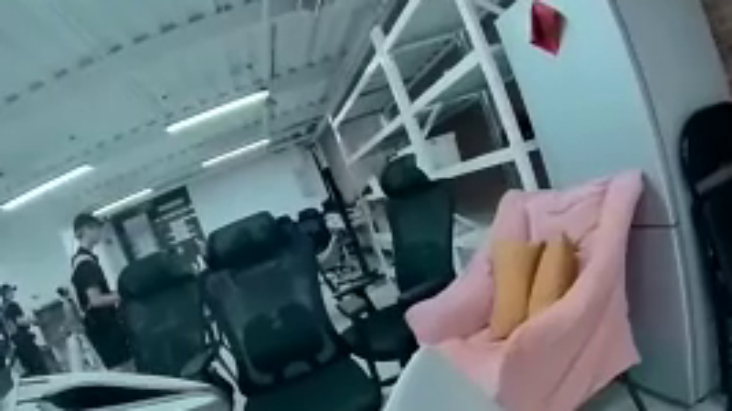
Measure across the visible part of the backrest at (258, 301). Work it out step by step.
Real span: about 44.6 cm
Endpoints: (216, 318), (316, 279)
Span in the image = sqrt((316 - 216)^2 + (318 - 279)^2) = 107 px
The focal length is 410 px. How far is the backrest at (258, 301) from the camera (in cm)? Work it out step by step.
Distance from the camera = focal length * real span / span in the image = 410 * 44.6 / 107 = 170.9 cm
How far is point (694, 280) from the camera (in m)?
1.033
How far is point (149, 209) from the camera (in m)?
4.332
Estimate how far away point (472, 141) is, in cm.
280.6
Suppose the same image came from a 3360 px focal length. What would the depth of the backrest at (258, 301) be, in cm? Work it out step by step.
Distance from the camera = focal length * real span / span in the image = 3360 * 44.6 / 107 = 1400.5 cm
